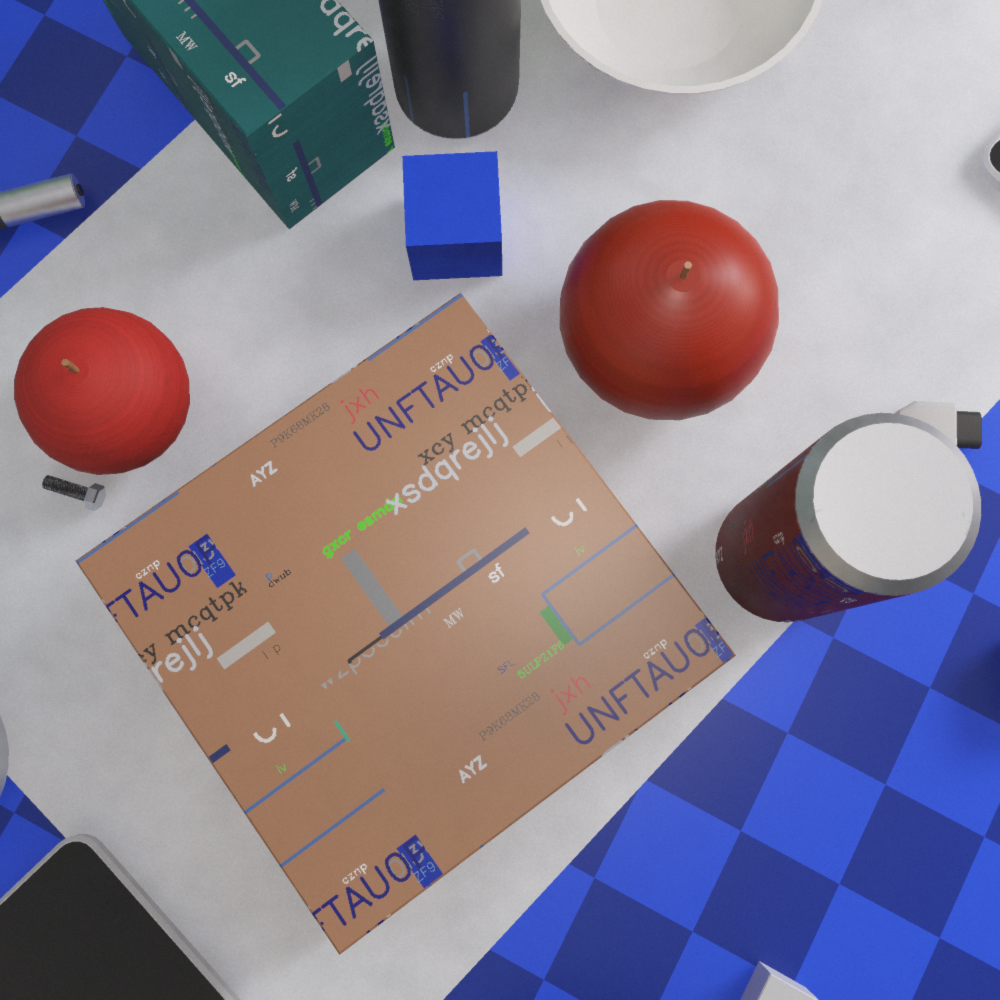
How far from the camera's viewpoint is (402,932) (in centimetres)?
43.0

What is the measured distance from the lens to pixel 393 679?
0.389 meters

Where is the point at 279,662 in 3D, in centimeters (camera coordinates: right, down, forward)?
(-7.6, 5.6, 39.0)

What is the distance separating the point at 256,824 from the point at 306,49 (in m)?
0.269

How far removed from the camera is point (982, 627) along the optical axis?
0.449 metres

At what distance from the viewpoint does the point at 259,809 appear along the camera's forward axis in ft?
1.253

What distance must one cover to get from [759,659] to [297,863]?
0.192 m

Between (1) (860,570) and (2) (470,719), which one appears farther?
(2) (470,719)

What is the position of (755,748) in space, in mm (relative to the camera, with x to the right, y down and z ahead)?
(99, 96, 442)

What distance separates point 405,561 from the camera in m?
0.396

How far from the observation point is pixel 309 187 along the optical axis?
1.504 feet

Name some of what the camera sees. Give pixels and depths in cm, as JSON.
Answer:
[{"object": "bolt", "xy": [77, 491], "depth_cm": 45.2}, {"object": "can", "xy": [852, 521], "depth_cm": 32.0}]

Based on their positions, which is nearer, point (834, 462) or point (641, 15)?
point (834, 462)

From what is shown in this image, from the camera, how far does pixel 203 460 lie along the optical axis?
1.512ft

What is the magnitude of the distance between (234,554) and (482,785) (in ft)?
0.383

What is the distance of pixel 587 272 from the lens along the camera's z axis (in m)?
0.408

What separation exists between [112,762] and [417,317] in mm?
214
